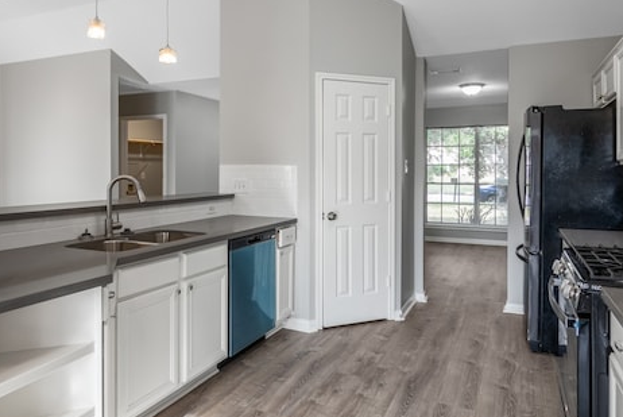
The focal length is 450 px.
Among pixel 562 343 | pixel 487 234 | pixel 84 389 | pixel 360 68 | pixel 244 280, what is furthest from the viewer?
pixel 487 234

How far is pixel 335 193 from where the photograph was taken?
3.67 m

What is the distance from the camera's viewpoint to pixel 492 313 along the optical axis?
4.13m

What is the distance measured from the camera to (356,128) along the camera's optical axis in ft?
12.1

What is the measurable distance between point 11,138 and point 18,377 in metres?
5.45

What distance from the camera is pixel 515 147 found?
4052 mm

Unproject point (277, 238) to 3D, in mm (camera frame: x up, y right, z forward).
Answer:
(-219, -258, 3361)

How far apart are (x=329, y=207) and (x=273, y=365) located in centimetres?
129

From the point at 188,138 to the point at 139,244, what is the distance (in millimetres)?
4143

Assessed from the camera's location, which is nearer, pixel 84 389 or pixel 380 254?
pixel 84 389

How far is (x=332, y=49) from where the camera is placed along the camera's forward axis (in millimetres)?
3566

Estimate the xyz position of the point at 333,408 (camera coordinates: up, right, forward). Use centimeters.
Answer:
(-107, 12, 247)

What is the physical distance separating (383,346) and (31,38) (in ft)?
17.2

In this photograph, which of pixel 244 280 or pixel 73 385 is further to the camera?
pixel 244 280

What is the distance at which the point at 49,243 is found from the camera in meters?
2.32

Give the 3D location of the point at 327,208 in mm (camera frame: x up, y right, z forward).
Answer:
(4, 126, 3646)

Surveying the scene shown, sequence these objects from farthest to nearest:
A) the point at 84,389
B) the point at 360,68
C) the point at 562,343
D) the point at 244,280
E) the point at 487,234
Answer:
the point at 487,234, the point at 360,68, the point at 244,280, the point at 562,343, the point at 84,389

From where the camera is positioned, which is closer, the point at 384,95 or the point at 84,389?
the point at 84,389

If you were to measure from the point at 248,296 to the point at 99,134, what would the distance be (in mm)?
3432

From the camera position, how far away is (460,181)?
27.0ft

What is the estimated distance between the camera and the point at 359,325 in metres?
3.78

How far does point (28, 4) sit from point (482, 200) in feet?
23.8

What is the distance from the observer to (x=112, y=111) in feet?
17.3
